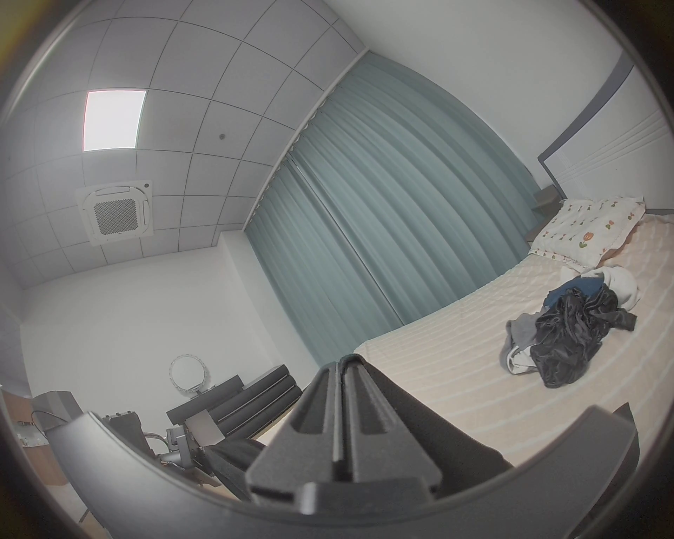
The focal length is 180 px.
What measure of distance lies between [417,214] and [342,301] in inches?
49.70

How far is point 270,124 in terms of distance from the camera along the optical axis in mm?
1703

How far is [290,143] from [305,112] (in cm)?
44.9

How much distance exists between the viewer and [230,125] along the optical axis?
4.698 ft

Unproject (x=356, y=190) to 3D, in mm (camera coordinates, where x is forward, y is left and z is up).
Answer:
(1757, -210, 811)

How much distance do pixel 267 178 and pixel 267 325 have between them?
2.187 meters

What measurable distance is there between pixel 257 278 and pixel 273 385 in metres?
1.639

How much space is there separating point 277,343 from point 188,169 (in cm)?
255.4

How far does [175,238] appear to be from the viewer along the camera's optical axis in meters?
2.228

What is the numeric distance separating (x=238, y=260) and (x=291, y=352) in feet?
5.607

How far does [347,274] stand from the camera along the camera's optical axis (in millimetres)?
2026

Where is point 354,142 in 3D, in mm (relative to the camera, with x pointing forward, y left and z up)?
(1653, -189, 1316)

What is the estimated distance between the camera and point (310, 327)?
2.585m

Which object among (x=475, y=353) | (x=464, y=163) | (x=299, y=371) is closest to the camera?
(x=475, y=353)

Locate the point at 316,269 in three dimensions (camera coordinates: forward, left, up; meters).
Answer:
(2.279, 0.248, 0.002)

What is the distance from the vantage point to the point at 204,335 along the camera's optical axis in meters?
2.189

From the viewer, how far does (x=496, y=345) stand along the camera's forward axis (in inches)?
18.85

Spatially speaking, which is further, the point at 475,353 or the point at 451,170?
the point at 451,170

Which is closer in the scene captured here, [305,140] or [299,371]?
[305,140]

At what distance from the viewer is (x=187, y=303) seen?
2.249 metres

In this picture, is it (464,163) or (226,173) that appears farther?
(226,173)

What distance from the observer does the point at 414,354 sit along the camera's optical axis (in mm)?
852

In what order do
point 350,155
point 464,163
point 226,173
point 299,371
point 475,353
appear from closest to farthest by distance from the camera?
point 475,353 < point 464,163 < point 350,155 < point 226,173 < point 299,371
